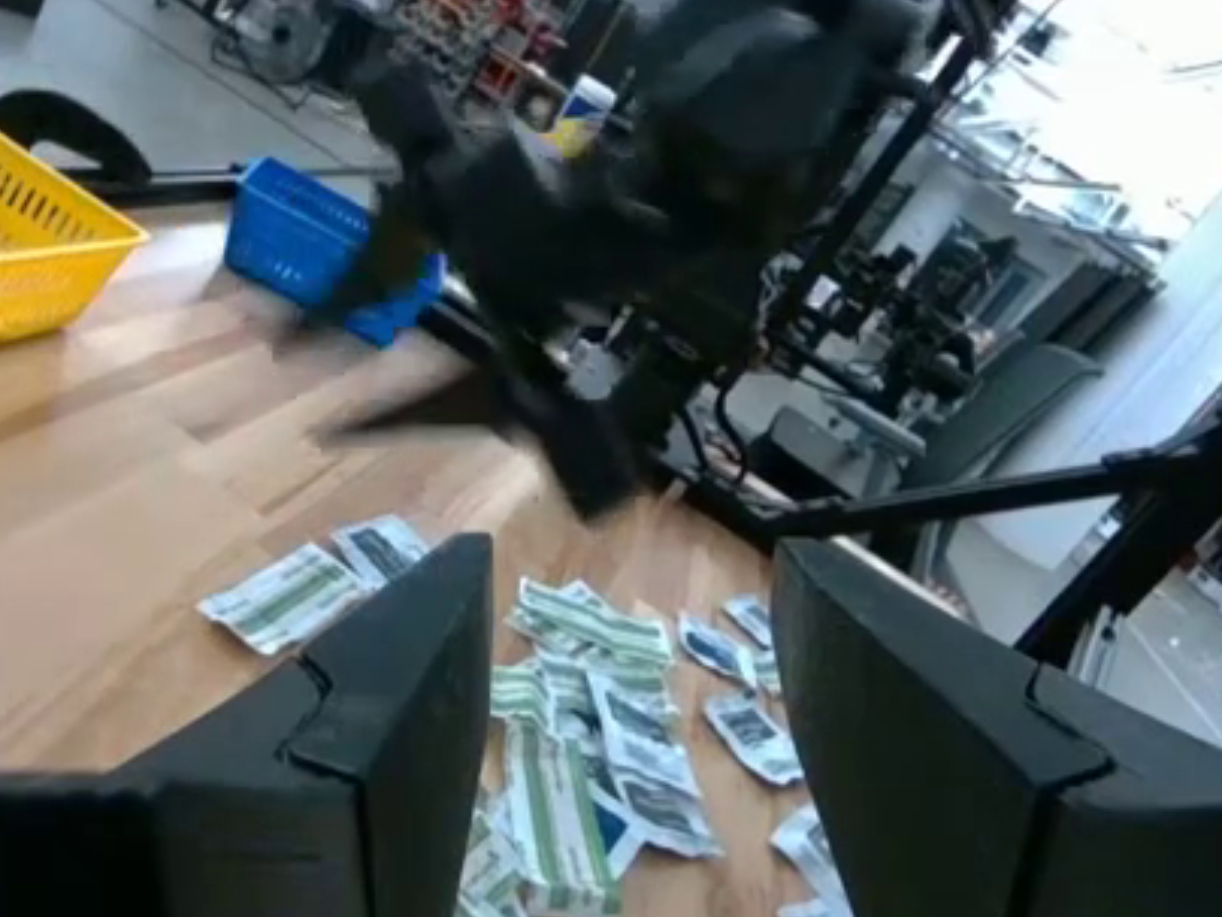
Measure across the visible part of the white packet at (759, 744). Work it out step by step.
Real size ≈ 5.5 cm
Opposite edges: (716, 697), (794, 782)
Size in the image = √((794 - 716)² + (782 - 697)²) = 115 px
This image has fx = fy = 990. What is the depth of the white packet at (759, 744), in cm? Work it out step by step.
Distance from the camera = focal length · real size / size in the image = 990 · 5.5 / 115 = 47.3 cm
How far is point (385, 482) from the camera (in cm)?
51.7
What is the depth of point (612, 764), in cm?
40.4
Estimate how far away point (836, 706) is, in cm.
8.6
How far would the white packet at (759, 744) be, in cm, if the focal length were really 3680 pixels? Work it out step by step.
Distance from the camera = focal length · real size / size in the image = 3680 · 5.5 / 115 = 176.0 cm
